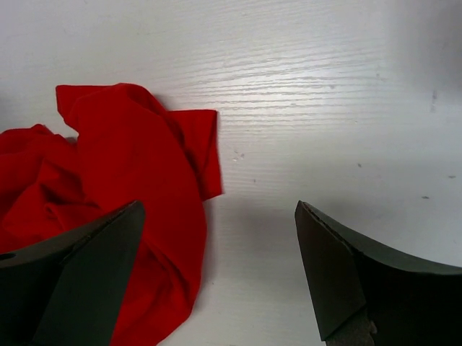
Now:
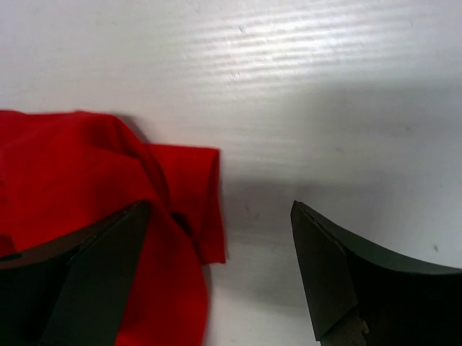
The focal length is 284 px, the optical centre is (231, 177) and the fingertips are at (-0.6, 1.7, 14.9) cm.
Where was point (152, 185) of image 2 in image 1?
[172, 134]
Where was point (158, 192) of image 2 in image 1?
[176, 139]
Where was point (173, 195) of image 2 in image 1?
[186, 143]
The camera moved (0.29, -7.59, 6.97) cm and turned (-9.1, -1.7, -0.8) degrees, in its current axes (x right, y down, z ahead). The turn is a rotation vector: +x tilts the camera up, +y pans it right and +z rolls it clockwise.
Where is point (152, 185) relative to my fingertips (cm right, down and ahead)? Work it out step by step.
In image 1: (172, 134)
Lens distortion: small
Corrected for the turn = (172, 134) rotated by (9.1, 1.7, 0.8) degrees = (180, 86)
Shift in y = 86 - 185 = -99 px
Pixels from centre = 86 - 177 = -91 px
Depth = (focal length × move down - pixels from centre × move ahead) / shift = (284 × (-7.59) - (-91) × 6.97) / (-99) = (-2155.56 - (-634.27)) / (-99) = -1521.29 / (-99) = 15.4 cm
Right of the camera = (x - centre x) × depth / focal length = (152 - 231) × 15.4 / 284 = -4.3 cm
Down from the camera = (y - centre y) × depth / focal length = (185 - 177) × 15.4 / 284 = 0.4 cm
Offset = (right, down, depth) - fingertips = (-4.3, 0.4, 15.4) - (-0.6, 1.7, 14.9) = (-3.7, -1.3, 0.5) cm
Between the fingers? maybe
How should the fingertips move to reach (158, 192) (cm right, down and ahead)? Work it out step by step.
In image 1: (176, 139)
Lens distortion: small
Corrected for the turn = (176, 139) rotated by (9.1, 1.7, 0.8) degrees = (184, 91)
Shift in y = 91 - 192 = -101 px
Pixels from centre = 91 - 177 = -86 px
Depth = (focal length × move down - pixels from centre × move ahead) / shift = (284 × (-7.59) - (-86) × 6.97) / (-101) = (-2155.56 - (-599.42)) / (-101) = -1556.14 / (-101) = 15.4 cm
Right of the camera = (x - centre x) × depth / focal length = (158 - 231) × 15.4 / 284 = -4.0 cm
Down from the camera = (y - centre y) × depth / focal length = (192 - 177) × 15.4 / 284 = 0.8 cm
Offset = (right, down, depth) - fingertips = (-4.0, 0.8, 15.4) - (-0.6, 1.7, 14.9) = (-3.4, -0.9, 0.5) cm
Between the fingers? maybe
